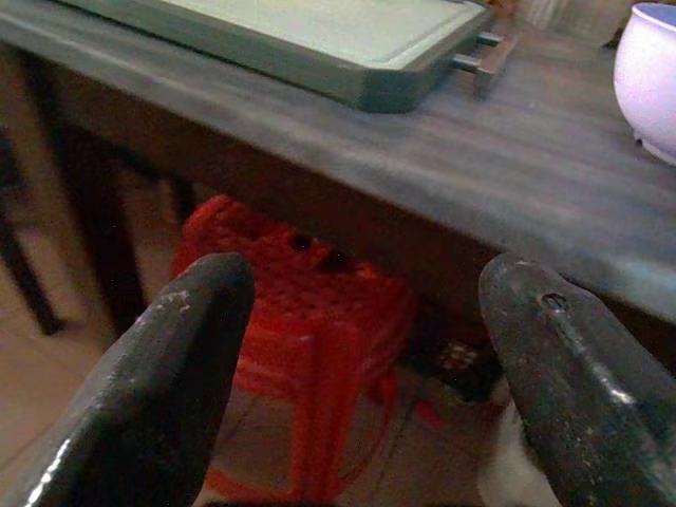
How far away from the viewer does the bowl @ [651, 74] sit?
Around 20.8 centimeters.

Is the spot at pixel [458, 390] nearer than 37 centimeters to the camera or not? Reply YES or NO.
NO.

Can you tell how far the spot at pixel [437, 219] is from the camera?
Around 16.1 centimeters.

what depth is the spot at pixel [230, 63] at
Around 21.5 centimeters.

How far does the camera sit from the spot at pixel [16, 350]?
Around 80.7 centimeters.

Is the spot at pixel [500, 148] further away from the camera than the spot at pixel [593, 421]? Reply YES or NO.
YES.

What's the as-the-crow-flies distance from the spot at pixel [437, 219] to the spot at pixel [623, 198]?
Around 9.2 centimeters.

